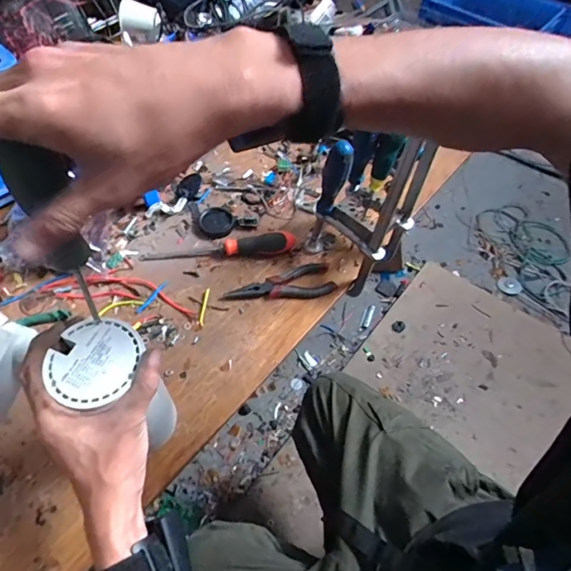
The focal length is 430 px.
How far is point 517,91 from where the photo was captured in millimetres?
261

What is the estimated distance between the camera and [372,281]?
1492mm

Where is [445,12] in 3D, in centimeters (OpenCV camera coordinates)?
(82.3, -140.4, 219.6)

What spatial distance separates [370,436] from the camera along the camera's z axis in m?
0.694

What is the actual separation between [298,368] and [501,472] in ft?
1.991

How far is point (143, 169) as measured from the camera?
0.732 feet

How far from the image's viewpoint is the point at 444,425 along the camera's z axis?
1.195 m

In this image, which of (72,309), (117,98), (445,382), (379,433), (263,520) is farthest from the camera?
(445,382)

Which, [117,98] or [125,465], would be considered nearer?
[117,98]

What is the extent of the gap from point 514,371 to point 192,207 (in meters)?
1.101

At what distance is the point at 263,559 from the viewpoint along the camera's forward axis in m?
0.644

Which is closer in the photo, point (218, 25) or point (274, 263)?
point (274, 263)

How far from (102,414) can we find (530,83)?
1.232 ft

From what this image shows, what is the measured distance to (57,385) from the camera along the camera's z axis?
340 mm

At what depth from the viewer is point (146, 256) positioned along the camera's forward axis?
2.083 feet

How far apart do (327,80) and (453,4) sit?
2.455 meters

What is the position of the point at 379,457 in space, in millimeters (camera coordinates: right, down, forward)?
(146, 268, 665)

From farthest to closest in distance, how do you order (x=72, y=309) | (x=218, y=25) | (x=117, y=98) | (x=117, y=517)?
(x=218, y=25), (x=72, y=309), (x=117, y=517), (x=117, y=98)

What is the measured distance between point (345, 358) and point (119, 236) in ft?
2.899

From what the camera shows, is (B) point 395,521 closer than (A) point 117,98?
No

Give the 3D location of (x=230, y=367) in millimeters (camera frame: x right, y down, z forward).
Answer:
(-71, 106, 549)

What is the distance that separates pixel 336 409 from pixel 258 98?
2.103 feet

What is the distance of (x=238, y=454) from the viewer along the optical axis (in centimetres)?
117.3
